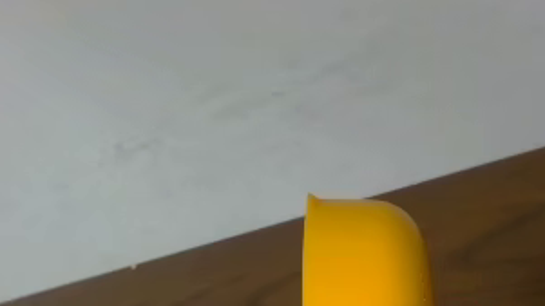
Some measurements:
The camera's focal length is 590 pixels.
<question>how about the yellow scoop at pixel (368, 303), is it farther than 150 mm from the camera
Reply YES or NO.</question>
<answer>NO</answer>
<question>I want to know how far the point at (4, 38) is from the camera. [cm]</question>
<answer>54.0</answer>
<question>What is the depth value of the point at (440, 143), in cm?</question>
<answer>52.2</answer>
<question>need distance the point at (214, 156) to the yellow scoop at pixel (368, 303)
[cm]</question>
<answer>47.3</answer>
